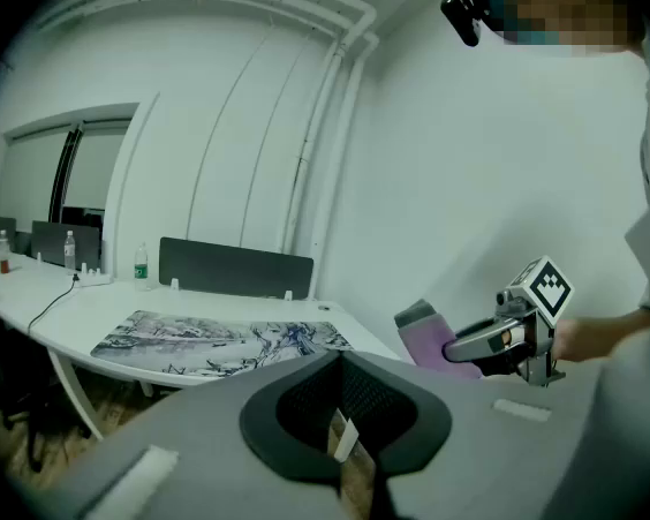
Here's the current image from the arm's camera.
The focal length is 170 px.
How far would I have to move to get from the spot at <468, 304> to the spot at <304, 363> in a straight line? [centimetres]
58.2

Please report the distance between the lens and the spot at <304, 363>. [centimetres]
8.7

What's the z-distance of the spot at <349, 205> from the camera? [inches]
41.8

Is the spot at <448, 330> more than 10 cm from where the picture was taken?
Yes.

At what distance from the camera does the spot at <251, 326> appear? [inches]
23.5

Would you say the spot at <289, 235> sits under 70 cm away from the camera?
No.

